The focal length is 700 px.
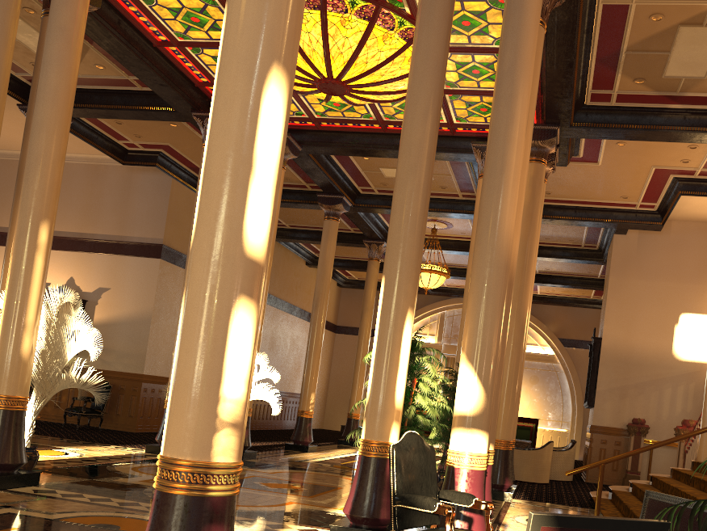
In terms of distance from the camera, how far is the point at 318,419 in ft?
92.6

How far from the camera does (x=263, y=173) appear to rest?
3264 millimetres

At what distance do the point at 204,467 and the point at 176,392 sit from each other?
1.15 feet

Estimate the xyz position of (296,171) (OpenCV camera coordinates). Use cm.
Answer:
(-126, -205, 1645)

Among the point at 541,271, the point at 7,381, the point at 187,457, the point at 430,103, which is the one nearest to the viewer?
the point at 187,457

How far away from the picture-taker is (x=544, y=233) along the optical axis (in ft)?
60.6

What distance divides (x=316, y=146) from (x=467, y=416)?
868 centimetres

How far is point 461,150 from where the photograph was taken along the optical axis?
13.0 metres

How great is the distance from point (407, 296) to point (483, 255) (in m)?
0.78

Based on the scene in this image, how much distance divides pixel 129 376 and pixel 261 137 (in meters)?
14.3

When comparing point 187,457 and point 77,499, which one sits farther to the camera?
point 77,499

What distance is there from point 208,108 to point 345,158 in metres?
3.06

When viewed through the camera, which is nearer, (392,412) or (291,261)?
(392,412)

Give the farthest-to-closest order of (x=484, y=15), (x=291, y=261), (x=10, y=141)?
(x=291, y=261) > (x=10, y=141) > (x=484, y=15)

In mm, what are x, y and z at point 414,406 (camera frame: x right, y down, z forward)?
(628, 1410, 6916)

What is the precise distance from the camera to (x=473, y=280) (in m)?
6.34

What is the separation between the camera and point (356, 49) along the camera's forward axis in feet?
31.7

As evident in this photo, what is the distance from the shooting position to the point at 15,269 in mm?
7594

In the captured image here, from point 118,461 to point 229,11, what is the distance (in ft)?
27.5

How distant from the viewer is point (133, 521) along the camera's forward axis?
19.9ft

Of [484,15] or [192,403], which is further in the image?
[484,15]

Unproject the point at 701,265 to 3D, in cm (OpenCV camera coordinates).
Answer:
(807, -5, 1575)

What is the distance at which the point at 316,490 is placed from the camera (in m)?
9.21
